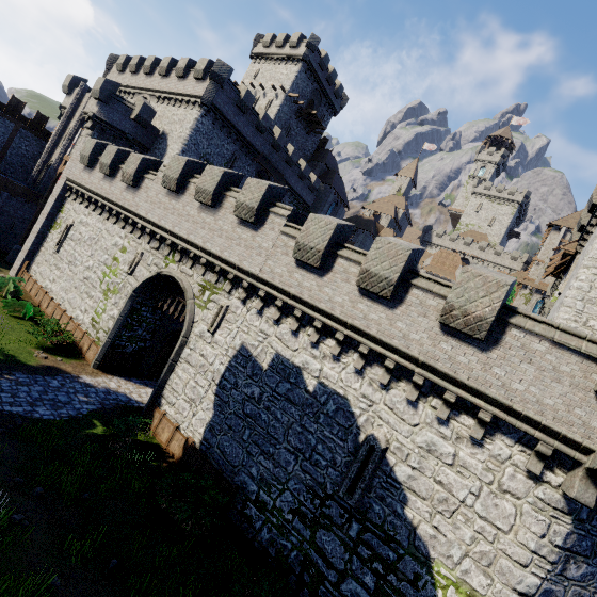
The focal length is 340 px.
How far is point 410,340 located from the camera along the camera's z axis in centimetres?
1070

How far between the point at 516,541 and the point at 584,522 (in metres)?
1.76

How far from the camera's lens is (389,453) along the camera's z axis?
10.7 metres

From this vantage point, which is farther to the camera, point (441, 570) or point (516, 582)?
point (441, 570)

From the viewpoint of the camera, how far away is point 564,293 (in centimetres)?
1709

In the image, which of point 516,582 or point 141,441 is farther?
point 141,441

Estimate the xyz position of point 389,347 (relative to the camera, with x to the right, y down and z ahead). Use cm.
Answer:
(298, 157, 1100)

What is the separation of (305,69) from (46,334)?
43.7m

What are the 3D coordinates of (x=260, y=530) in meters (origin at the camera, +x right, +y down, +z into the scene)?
(-1.31, 8.15, 12.08)

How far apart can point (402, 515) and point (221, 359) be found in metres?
8.83

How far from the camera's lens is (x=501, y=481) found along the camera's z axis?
9.11 m

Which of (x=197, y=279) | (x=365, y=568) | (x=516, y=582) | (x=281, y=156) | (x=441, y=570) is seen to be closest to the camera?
(x=516, y=582)

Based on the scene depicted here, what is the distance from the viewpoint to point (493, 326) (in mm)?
9680

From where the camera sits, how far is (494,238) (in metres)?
72.1

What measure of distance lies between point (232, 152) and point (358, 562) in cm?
3455

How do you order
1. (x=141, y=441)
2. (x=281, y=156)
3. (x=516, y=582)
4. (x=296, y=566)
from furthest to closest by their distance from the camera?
(x=281, y=156) > (x=141, y=441) > (x=296, y=566) > (x=516, y=582)

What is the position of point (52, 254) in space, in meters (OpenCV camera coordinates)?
(-17.03, -3.08, 24.34)

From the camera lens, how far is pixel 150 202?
63.5ft

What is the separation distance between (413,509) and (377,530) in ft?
4.30

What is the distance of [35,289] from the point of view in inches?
939

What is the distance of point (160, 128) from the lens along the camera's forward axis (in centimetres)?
3326

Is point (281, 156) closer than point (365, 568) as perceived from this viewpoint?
No

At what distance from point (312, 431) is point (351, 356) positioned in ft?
9.71
